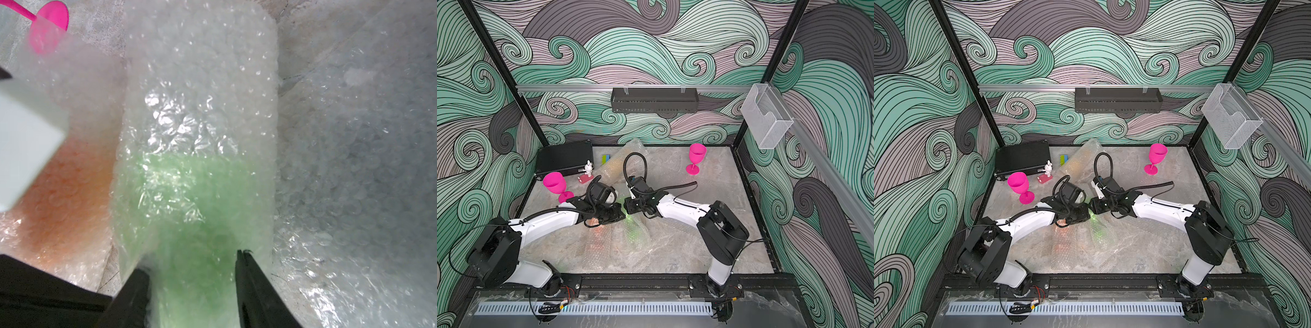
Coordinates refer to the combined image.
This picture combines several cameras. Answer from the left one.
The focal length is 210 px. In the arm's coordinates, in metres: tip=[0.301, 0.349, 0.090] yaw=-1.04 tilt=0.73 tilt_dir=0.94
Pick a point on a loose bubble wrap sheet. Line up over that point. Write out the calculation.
Loose bubble wrap sheet: pixel (388, 155)
Spot straight below the gripper: (225, 232)
Gap right in the picture ≈ 0.111 m
Gap up in the picture ≈ 0.053 m
Picture right, in the arm's axes = (cos(yaw), sin(yaw)) = (cos(-1.04), sin(-1.04)) = (0.506, -0.862)
Picture up, in the arm's axes = (-sin(yaw), cos(yaw)) = (0.862, 0.506)
Move = gap right * picture right + gap up * picture up = 0.111 * (0.506, -0.862) + 0.053 * (0.862, 0.506) = (0.102, -0.069) m
Target = tip + move = (0.301, 0.349) + (0.102, -0.069) = (0.403, 0.280) m
Distance to move = sqrt(0.102^2 + (-0.069)^2) = 0.123 m
Already lined up (within 0.02 m)? 0.123 >= 0.02, so no
